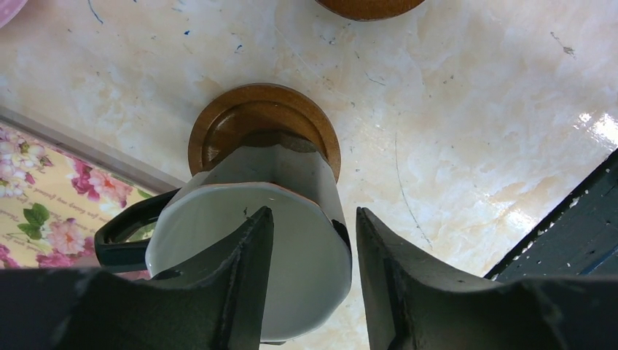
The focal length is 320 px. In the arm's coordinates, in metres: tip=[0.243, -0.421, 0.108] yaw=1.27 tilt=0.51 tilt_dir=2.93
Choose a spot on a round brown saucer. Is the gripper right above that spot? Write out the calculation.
Round brown saucer: at (258, 107)
Where the gripper would land: (314, 215)
Offset right in the picture ≈ -0.041 m
Offset up in the picture ≈ 0.039 m
Picture right, in the arm's axes = (cos(yaw), sin(yaw)) = (cos(1.27), sin(1.27)) = (0.296, 0.955)
Picture up, in the arm's axes = (-sin(yaw), cos(yaw)) = (-0.955, 0.296)
Move = offset right · picture right + offset up · picture up = -0.041 · (0.296, 0.955) + 0.039 · (-0.955, 0.296) = (-0.049, -0.028) m
Goal = tip + move = (0.243, -0.421) + (-0.049, -0.028) = (0.194, -0.449) m
Distance to move = √((-0.049)² + (-0.028)²) = 0.056 m
Lined up (within 0.02 m)? 0.056 ≥ 0.02, so no
